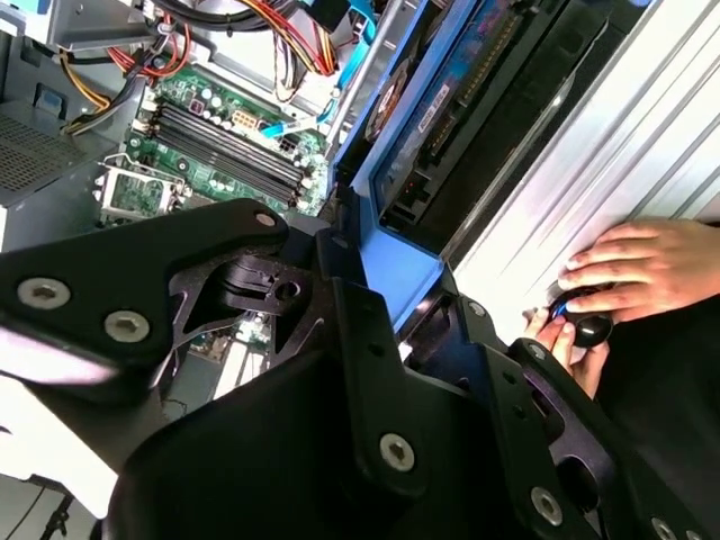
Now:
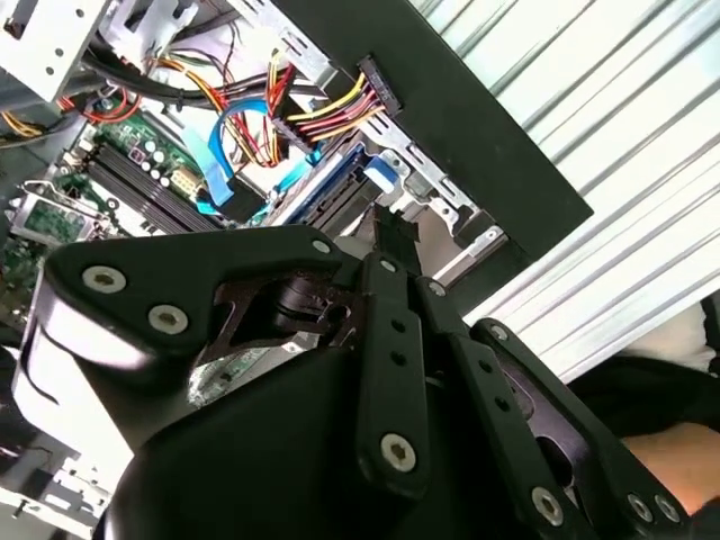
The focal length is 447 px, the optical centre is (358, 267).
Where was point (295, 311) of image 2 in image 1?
moved
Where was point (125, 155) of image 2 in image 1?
[186, 110]
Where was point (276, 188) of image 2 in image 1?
[337, 86]
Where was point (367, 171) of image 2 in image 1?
out of view
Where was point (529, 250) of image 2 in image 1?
[617, 26]
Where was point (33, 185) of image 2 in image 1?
[111, 159]
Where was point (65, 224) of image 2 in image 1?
[145, 197]
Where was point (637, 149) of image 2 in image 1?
out of view
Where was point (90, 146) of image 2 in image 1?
[154, 106]
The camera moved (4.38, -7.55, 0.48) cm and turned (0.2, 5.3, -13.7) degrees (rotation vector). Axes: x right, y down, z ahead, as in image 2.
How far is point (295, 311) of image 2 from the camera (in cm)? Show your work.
Same point in image 1: it moved, so can't triangulate
Estimated depth ≈ 11.2 cm
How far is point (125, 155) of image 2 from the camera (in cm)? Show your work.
Same point in image 1: (186, 110)
Lens distortion: small
With the camera's turn undone = (186, 110) rotated by (-0.2, -5.3, 13.7) degrees = (182, 63)
Shift in y = 63 - 155 = -92 px
Pixels from centre = 63 - 267 = -204 px
Depth = (focal length × move down - pixels from centre × move ahead) / shift = (447 × (-7.55) - (-204) × 0.48) / (-92) = (-3374.85 - (-97.92)) / (-92) = -3276.93 / (-92) = 35.6 cm
